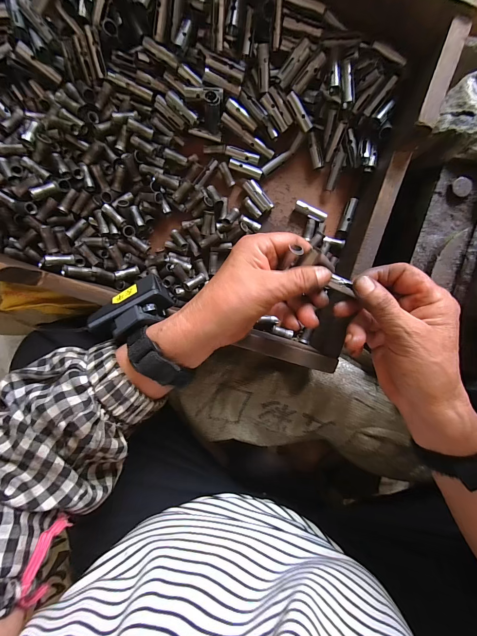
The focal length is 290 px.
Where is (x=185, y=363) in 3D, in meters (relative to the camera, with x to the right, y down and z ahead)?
(-0.045, 0.038, 0.242)

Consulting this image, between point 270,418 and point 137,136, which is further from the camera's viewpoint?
point 270,418

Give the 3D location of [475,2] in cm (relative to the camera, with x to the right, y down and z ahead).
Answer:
(18.7, -25.0, 22.6)

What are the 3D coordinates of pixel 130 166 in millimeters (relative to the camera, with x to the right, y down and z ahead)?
(-110, -154, 290)

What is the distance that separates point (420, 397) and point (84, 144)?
0.382 meters

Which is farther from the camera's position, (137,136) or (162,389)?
(137,136)

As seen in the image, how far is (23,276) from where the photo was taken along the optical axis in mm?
260

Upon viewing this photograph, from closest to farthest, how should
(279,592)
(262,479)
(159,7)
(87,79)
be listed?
(279,592), (159,7), (87,79), (262,479)

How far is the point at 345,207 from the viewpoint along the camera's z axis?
318 mm

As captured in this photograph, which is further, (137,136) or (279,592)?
(137,136)

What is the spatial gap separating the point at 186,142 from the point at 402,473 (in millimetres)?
463

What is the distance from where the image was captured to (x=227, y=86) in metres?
0.276

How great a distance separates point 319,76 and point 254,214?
0.455ft

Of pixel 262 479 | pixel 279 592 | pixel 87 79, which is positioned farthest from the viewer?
pixel 262 479

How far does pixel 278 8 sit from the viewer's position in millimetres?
256

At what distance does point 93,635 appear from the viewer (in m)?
0.183

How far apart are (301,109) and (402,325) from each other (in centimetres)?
22.8

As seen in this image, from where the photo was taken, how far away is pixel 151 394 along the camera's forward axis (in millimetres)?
245

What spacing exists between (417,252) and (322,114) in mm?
172

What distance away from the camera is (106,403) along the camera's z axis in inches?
8.80

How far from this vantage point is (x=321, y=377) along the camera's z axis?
33.7 centimetres

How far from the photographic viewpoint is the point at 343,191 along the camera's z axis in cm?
31.9

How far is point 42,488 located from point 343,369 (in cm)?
30.8
